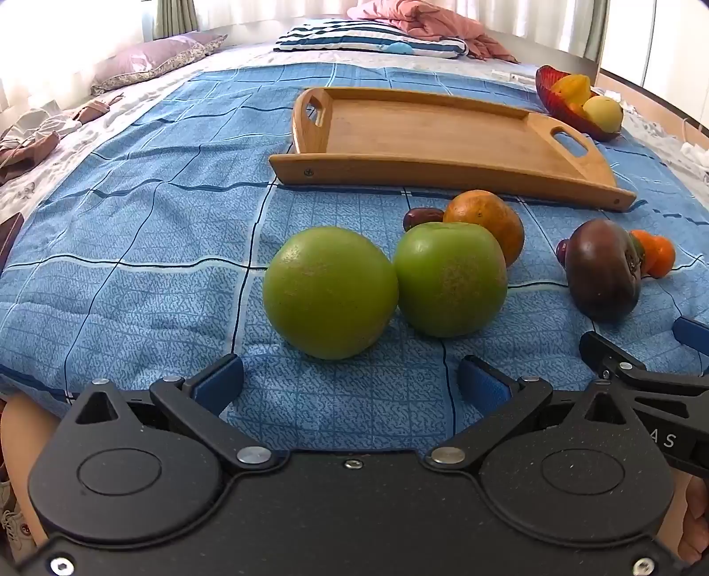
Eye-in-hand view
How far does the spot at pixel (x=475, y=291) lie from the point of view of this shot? Around 13.8 centimetres.
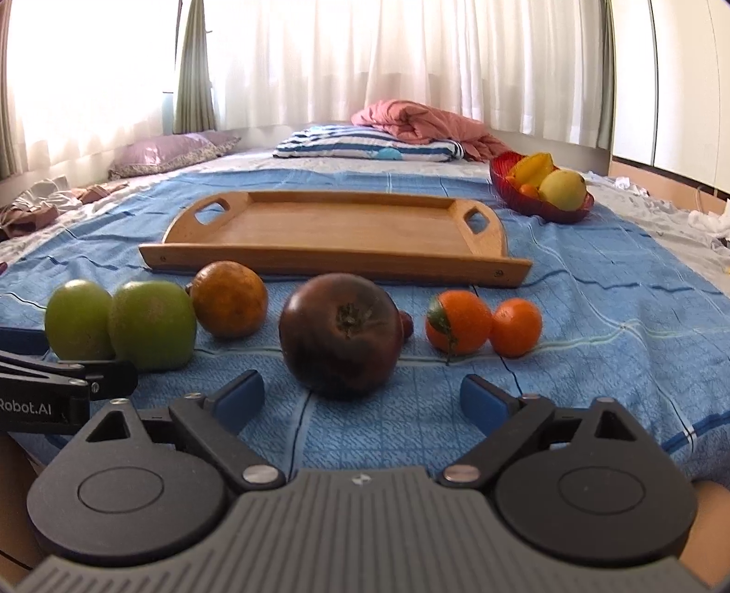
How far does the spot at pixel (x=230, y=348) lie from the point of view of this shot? Around 20.0 centimetres.
